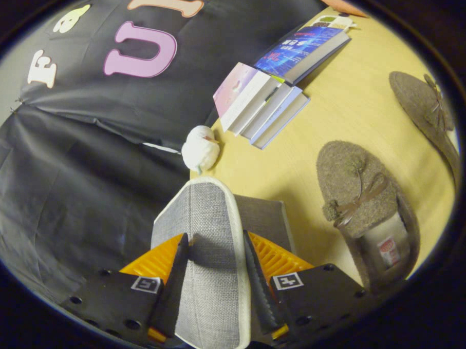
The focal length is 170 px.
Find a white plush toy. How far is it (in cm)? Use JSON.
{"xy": [200, 149], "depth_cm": 49.0}
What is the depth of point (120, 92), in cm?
61.2
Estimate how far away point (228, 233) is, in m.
0.131
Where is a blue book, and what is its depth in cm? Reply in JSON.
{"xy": [292, 59], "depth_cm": 25.0}
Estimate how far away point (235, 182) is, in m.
0.431
